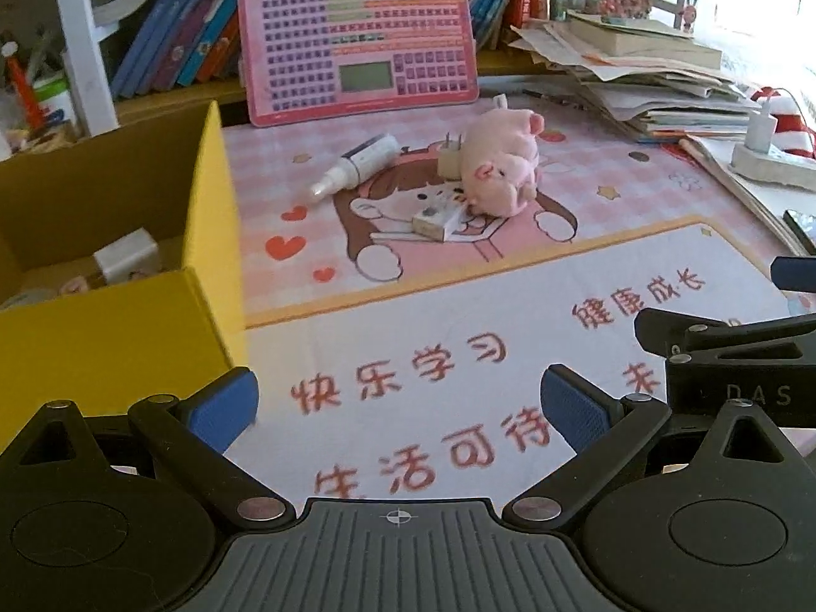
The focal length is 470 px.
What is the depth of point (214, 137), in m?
0.31
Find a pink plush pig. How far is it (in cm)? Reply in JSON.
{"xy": [498, 148], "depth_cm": 40.0}
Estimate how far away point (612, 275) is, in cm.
35.5
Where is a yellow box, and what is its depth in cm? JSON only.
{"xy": [26, 225], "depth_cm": 33.1}
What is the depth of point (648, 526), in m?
0.05
